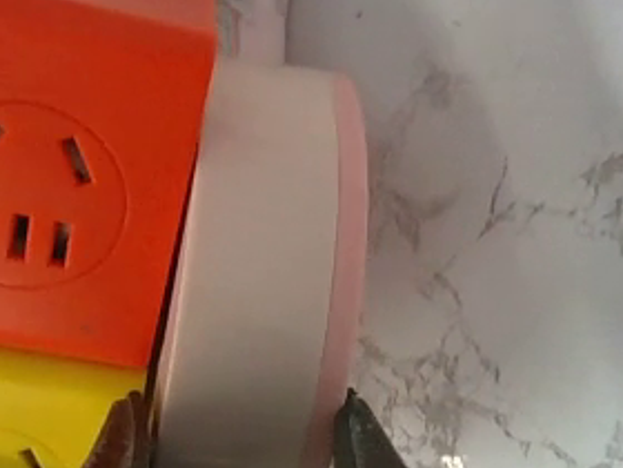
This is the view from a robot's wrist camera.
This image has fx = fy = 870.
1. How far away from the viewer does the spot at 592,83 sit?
Roughly 162 millimetres
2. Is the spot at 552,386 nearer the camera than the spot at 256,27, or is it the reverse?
The spot at 552,386
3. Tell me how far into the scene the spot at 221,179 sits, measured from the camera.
Roughly 130 millimetres
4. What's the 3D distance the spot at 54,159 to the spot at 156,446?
Roughly 45 millimetres
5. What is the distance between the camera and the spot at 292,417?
Roughly 129 millimetres
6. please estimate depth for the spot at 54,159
Roughly 127 millimetres
